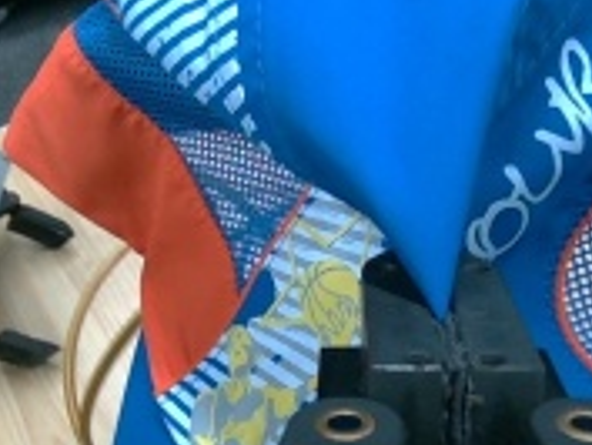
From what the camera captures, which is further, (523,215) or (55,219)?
(55,219)

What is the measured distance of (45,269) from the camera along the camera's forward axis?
530 millimetres

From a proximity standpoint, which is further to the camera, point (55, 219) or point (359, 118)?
point (55, 219)

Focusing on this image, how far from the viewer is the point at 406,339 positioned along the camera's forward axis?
86 mm

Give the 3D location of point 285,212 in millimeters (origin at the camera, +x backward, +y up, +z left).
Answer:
(-133, 2, 1)

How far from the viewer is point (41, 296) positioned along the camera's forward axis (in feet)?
1.689

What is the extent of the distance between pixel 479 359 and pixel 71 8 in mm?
1818

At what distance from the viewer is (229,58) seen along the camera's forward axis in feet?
0.383

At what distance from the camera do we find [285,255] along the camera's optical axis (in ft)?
0.439

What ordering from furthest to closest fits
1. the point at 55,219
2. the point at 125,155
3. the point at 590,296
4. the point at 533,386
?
the point at 55,219 → the point at 125,155 → the point at 590,296 → the point at 533,386

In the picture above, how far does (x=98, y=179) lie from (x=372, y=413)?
11.4 centimetres

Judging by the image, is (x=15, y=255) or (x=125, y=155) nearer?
(x=125, y=155)

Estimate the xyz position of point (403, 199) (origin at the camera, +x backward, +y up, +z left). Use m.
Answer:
(-0.101, 0.003, -0.015)

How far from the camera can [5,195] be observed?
0.508 m

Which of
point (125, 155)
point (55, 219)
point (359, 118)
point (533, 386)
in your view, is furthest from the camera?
point (55, 219)

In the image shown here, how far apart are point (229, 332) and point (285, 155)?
0.135 ft

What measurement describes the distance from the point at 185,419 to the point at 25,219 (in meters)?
0.403

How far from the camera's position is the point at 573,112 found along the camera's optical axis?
114 millimetres

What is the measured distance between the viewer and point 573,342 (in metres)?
0.127

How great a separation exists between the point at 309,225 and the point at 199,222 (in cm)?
2.7

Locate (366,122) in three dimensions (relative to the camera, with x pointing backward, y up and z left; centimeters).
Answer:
(-10.5, 1.4, -1.0)

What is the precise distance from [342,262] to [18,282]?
1.457 ft

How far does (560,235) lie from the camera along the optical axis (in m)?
0.126
